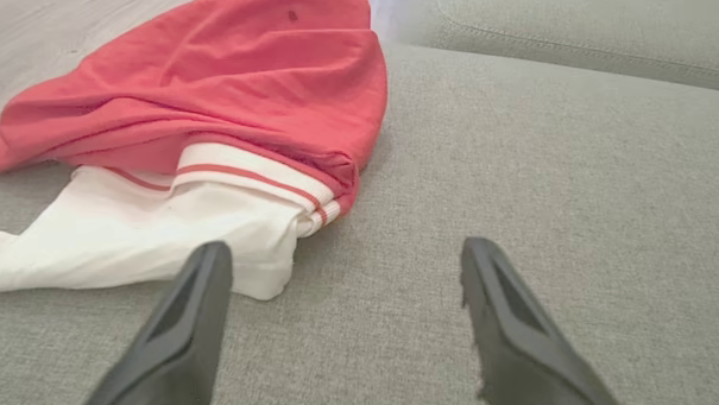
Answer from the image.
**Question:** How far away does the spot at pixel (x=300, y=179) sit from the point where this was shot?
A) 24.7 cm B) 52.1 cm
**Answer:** A

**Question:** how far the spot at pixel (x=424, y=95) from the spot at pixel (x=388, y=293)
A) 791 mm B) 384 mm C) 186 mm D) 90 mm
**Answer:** C

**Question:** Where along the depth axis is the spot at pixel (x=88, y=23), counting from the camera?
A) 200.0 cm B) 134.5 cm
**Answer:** B

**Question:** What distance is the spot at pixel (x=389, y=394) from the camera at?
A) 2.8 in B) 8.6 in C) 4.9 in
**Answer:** B

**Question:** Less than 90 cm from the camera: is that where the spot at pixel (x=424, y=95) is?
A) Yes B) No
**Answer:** A

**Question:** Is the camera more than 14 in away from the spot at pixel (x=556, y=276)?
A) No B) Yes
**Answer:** A

